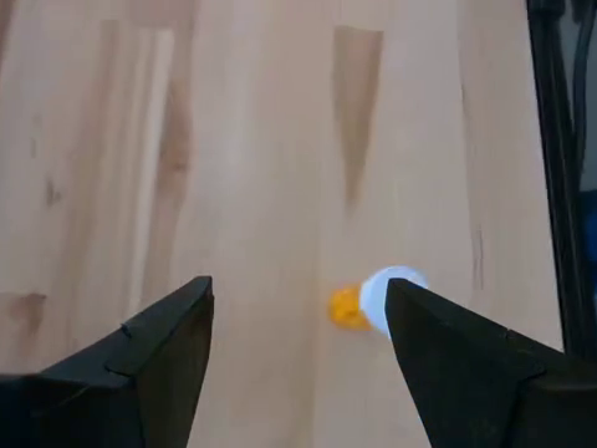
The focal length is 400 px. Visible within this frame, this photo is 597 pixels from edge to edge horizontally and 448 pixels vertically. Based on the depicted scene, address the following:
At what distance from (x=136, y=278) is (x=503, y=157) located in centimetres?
22.3

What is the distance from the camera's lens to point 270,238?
0.687 feet

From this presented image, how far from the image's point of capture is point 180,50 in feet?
0.73

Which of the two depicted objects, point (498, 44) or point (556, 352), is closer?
point (556, 352)

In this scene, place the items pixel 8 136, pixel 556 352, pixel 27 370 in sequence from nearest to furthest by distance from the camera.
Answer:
pixel 556 352, pixel 27 370, pixel 8 136

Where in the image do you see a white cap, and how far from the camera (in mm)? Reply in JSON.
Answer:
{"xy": [370, 303], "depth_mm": 151}

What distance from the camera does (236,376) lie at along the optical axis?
0.622ft

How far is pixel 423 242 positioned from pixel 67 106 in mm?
204

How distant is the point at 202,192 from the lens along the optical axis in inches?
8.15

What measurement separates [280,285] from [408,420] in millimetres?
92

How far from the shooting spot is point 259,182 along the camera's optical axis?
0.21m

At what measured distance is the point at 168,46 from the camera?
0.22 m

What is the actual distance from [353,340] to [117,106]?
0.17 metres

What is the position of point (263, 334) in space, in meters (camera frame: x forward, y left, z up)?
(0.197, 0.018, -0.054)

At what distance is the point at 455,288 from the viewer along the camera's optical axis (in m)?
0.23

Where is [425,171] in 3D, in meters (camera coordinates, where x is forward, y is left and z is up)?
(0.239, -0.074, 0.031)

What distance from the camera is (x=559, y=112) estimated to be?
0.882 ft

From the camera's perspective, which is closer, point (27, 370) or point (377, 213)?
point (27, 370)
